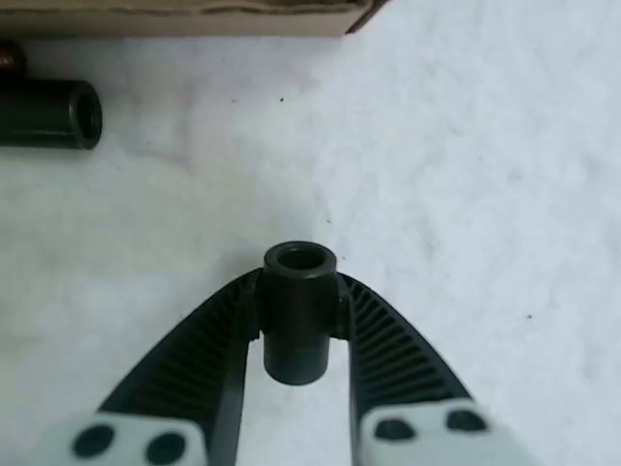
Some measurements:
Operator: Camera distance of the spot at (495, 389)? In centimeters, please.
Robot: roughly 15.7 centimeters
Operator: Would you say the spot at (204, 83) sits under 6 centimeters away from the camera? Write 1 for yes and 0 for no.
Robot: 0
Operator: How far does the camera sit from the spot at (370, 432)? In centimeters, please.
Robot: roughly 7.6 centimeters
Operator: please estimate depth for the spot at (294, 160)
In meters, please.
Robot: roughly 0.138 meters
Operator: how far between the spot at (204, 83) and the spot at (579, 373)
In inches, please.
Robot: roughly 6.3 inches
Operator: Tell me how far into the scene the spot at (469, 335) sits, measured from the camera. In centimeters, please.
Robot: roughly 15.3 centimeters
